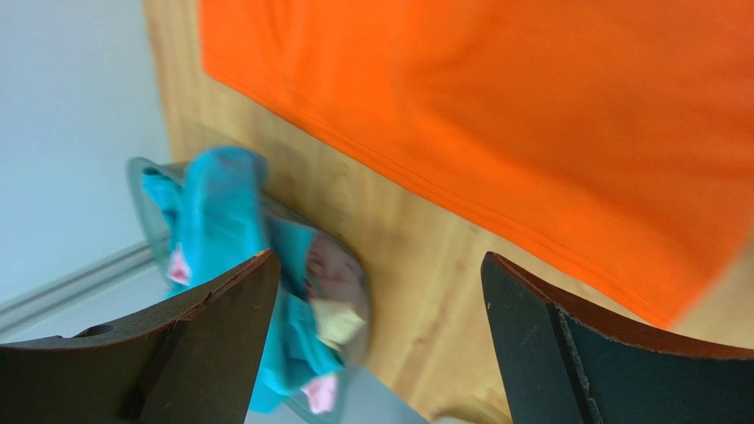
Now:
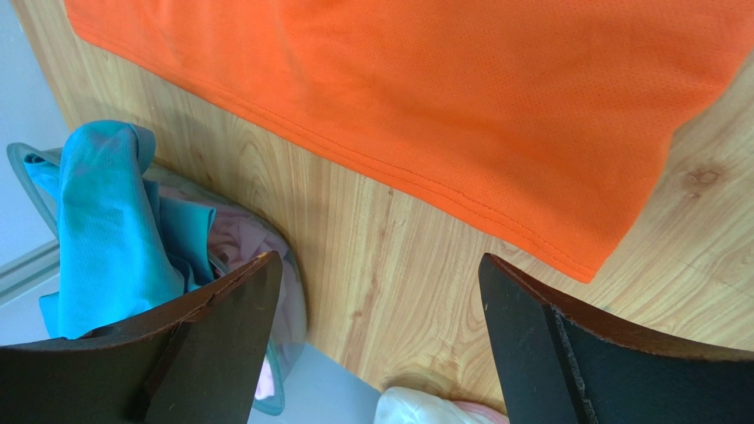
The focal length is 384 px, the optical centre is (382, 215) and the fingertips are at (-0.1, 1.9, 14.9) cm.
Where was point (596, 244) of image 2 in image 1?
[678, 294]
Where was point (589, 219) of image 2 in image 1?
[674, 271]
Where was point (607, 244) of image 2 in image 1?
[689, 295]
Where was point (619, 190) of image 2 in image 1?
[708, 247]
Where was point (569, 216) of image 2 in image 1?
[653, 266]
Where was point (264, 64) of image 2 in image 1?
[374, 110]
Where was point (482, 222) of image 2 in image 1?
[563, 263]
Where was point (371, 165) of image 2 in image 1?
[461, 204]
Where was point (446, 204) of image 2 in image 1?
[529, 244]
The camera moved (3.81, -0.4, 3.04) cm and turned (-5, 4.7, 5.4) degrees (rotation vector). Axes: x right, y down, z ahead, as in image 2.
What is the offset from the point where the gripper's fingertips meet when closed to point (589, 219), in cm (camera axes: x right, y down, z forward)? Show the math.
Same point in image 1: (674, 271)
Lens distortion: small
With the camera's turn undone = (674, 271) rotated by (5, -4.7, -5.4) degrees = (628, 210)
Parallax in x = 628 − 589 = 39 px
Pixels from centre = 628 − 382 = 246 px
Depth = (focal length × move right − pixels from centre × move ahead) / parallax = (384 × 3.81 − 246 × 3.04) / 39 = (1463.04 − 747.84) / 39 = 715.2 / 39 = 18.3 cm
Right of the camera = (x − centre x) × depth / focal length = (589 − 382) × 18.3 / 384 = 9.9 cm
Down from the camera = (y − centre y) × depth / focal length = (219 − 215) × 18.3 / 384 = 0.2 cm
Offset = (right, down, depth) − fingertips = (9.9, 0.2, 18.3) − (-0.1, 1.9, 14.9) = (10.0, -1.7, 3.4) cm
If I closed now, would that point be between the fingertips? no
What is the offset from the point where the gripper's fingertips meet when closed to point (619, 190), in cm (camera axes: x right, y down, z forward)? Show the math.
Same point in image 1: (708, 247)
Lens distortion: small
With the camera's turn undone = (708, 247) rotated by (5, -4.7, -5.4) degrees = (657, 185)
Parallax in x = 657 − 619 = 38 px
Pixels from centre = 657 − 382 = 275 px
Depth = (focal length × move right − pixels from centre × move ahead) / parallax = (384 × 3.81 − 275 × 3.04) / 38 = (1463.04 − 836) / 38 = 627.04 / 38 = 16.5 cm
Right of the camera ≈ 10.4 cm
Down from the camera ≈ -1.1 cm
Offset = (right, down, depth) − fingertips = (10.4, -1.1, 16.5) − (-0.1, 1.9, 14.9) = (10.5, -3.0, 1.6) cm
If I closed now, would that point be between the fingertips? no
